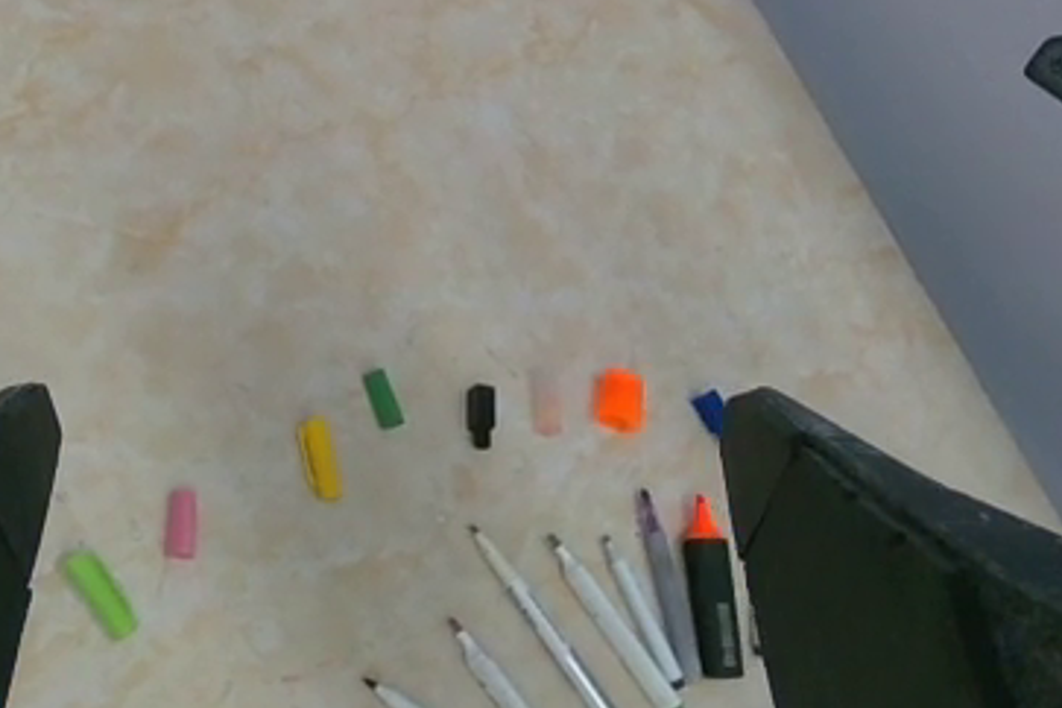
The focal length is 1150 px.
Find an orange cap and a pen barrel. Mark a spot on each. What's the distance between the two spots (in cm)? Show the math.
Orange cap: pixel (621, 387), depth ≈ 66.2 cm
Pen barrel: pixel (706, 560), depth ≈ 62.7 cm
Gap across the image ≈ 10.0 cm
Depth gap = 66.2 - 62.7 = 3.5 cm
Straight-line distance = sqrt(gap across the image^2 + depth gap^2) = sqrt(10.0^2 + 3.5^2) = 10.6 cm
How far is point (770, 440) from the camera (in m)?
0.130
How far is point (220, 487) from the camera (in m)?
0.548
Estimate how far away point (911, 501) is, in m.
0.102
